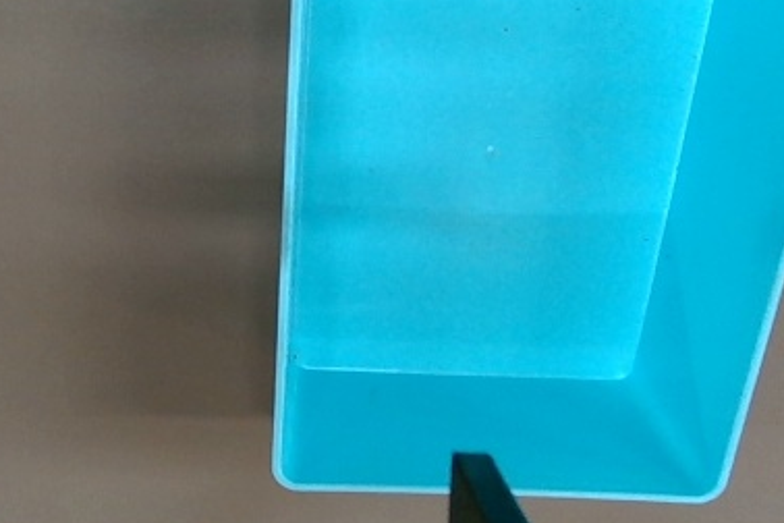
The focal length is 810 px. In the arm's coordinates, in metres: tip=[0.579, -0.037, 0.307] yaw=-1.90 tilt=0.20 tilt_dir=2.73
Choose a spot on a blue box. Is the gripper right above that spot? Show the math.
Blue box: pixel (567, 63)
Going straight down, the gripper lands at: (258, 117)
Gap right in the picture ≈ 0.171 m
Gap up in the picture ≈ 0.030 m
Picture right, in the arm's axes = (cos(yaw), sin(yaw)) = (cos(-1.90), sin(-1.90)) = (-0.323, -0.946)
Picture up, in the arm's axes = (-sin(yaw), cos(yaw)) = (0.946, -0.323)
Move = gap right × picture right + gap up × picture up = 0.171 × (-0.323, -0.946) + 0.030 × (0.946, -0.323) = (-0.027, -0.171) m
New position = tip + move = (0.579, -0.037) + (-0.027, -0.171) = (0.552, -0.208) m
Distance to move = √((-0.027)² + (-0.171)²) = 0.173 m
Lined up (within 0.02 m)? 0.173 ≥ 0.02, so no
